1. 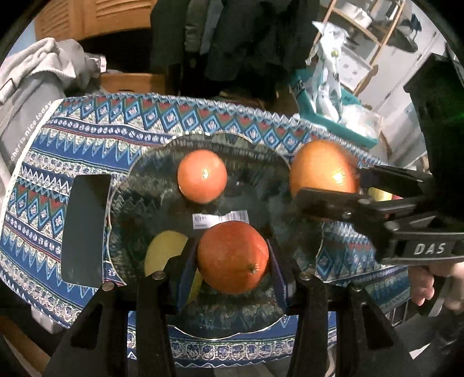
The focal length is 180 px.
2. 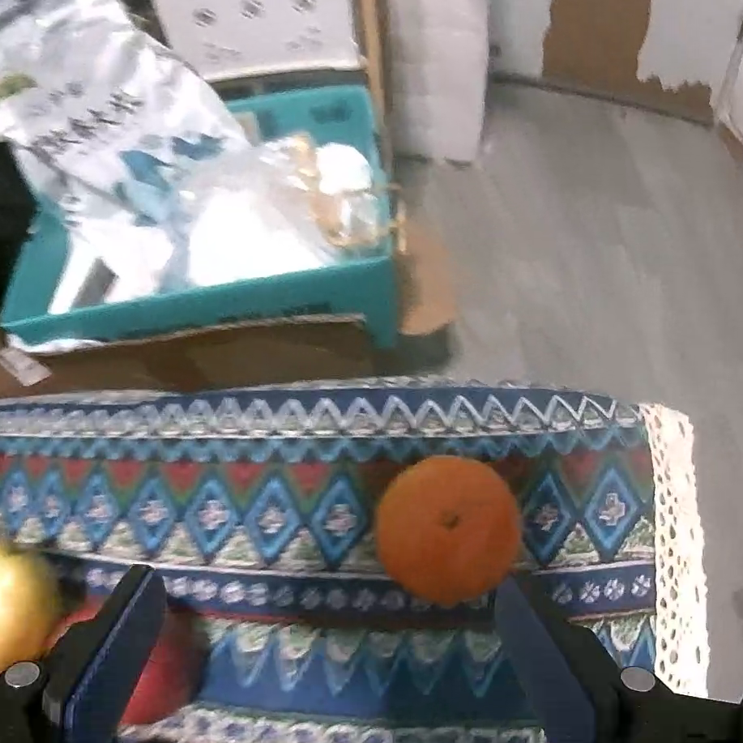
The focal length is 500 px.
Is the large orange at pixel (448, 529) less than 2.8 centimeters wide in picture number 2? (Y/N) N
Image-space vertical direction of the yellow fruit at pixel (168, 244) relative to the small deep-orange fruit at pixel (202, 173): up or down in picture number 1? down
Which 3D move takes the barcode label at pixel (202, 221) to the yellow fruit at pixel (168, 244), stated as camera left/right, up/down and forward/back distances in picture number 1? left: 2.2 centimeters, then down: 1.2 centimeters, then back: 7.0 centimeters
